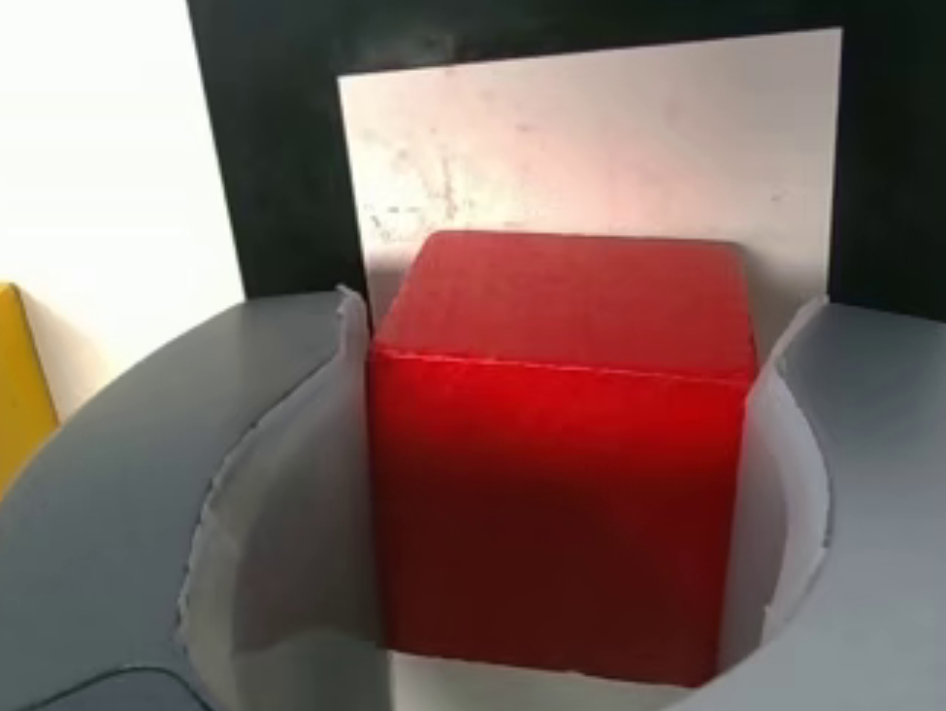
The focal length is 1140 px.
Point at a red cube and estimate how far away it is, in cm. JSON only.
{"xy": [560, 380], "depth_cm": 11.3}
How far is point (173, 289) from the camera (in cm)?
16.6
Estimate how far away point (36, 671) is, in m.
0.08
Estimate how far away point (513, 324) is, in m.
0.12
